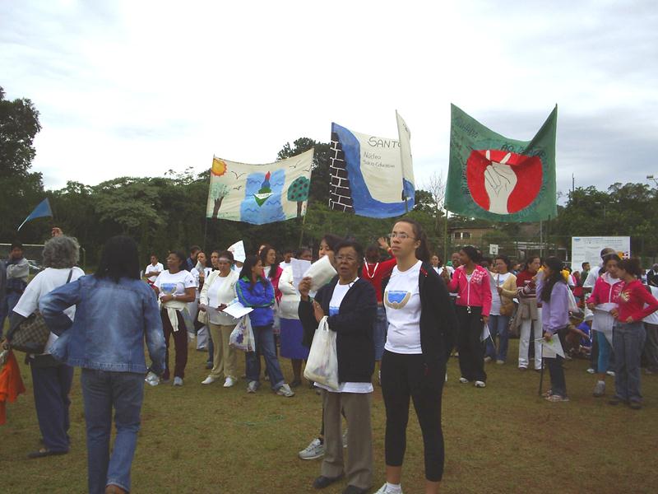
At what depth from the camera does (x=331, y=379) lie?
414 cm

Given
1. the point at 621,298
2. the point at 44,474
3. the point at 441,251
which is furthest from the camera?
the point at 441,251

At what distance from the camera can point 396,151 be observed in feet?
33.2

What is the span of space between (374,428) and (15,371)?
11.6 feet

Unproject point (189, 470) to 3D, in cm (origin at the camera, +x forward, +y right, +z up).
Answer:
(468, -119, -191)

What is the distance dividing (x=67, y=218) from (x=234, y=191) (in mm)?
29342

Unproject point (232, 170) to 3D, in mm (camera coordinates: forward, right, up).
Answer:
(13297, -2343, 1845)

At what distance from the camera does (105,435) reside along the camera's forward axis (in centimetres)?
358

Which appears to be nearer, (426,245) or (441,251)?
(426,245)

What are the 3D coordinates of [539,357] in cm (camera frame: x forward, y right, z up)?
(936, 360, -189)

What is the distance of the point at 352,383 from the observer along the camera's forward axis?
4133 millimetres

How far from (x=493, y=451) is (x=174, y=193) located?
40112 mm

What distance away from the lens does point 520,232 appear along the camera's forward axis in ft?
196

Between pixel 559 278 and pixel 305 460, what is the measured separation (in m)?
4.12

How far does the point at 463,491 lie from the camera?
427 centimetres

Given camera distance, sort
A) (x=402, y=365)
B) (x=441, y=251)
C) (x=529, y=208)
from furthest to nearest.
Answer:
(x=441, y=251), (x=529, y=208), (x=402, y=365)

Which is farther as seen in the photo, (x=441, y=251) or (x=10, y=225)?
(x=10, y=225)

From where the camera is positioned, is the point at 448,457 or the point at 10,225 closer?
the point at 448,457

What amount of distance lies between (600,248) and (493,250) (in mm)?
3511

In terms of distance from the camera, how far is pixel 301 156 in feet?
42.5

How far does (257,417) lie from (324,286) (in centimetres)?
251

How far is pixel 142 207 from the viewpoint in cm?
4003

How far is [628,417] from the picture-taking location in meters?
6.52
